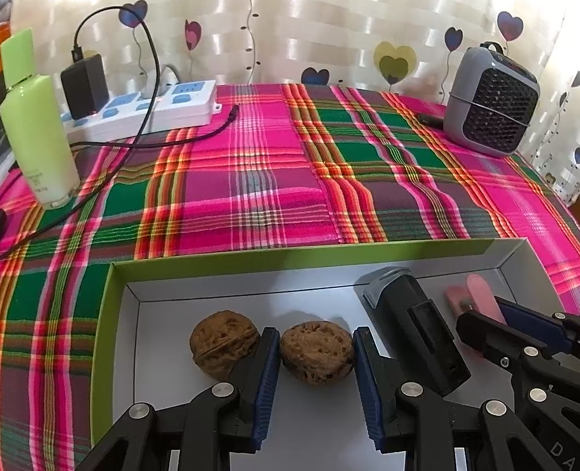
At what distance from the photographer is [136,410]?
0.201 feet

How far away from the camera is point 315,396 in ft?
0.360

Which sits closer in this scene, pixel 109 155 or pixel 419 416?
pixel 419 416

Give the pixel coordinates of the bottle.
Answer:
[36, 135]

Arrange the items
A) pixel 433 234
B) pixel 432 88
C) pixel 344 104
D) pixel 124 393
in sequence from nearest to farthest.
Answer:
pixel 124 393 → pixel 433 234 → pixel 344 104 → pixel 432 88

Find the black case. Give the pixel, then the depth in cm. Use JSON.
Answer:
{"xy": [422, 333], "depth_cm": 11.1}

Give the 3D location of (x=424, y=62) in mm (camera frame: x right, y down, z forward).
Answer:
(207, -289, 357)

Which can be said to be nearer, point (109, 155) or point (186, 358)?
point (186, 358)

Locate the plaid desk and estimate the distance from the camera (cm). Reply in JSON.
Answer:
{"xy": [270, 172], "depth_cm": 21.1}

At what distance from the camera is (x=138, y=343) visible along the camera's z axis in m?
0.118

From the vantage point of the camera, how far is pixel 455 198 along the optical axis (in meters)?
0.211

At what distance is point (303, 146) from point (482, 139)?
0.219 metres

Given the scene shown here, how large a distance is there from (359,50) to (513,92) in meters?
0.237

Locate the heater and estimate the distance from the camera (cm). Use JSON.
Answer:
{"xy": [493, 101], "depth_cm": 22.9}

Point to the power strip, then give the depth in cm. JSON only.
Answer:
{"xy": [156, 108], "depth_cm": 23.7}

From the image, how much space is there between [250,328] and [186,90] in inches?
10.55

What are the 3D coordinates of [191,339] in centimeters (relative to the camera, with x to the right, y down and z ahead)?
(-4.1, 4.2, 10.6)

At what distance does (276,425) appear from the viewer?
0.329 ft

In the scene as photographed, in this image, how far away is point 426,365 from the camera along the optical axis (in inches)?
4.05

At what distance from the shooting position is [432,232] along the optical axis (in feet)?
0.601

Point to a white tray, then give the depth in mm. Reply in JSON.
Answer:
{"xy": [511, 257], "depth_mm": 151}

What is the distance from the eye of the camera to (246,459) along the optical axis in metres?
0.089

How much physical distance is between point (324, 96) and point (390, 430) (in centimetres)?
35.9
